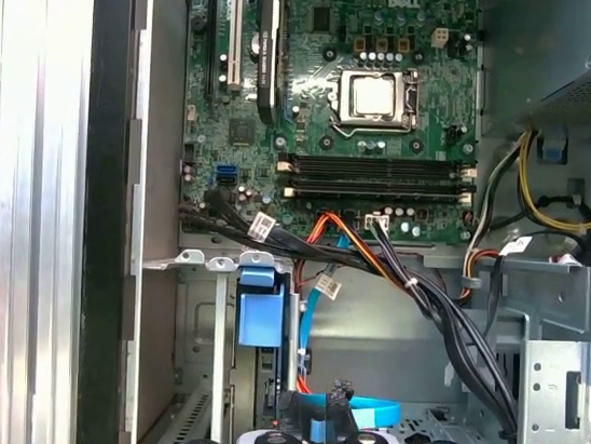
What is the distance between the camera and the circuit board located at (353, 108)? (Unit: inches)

Approximately 14.1 in

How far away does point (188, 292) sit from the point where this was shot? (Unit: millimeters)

Approximately 366 mm

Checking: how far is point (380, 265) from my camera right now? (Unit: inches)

Approximately 11.9 in

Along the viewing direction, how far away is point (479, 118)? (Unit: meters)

Approximately 0.373 m

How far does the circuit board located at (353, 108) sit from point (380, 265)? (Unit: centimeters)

Approximately 13.7 cm

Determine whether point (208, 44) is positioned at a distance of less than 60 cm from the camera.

Yes

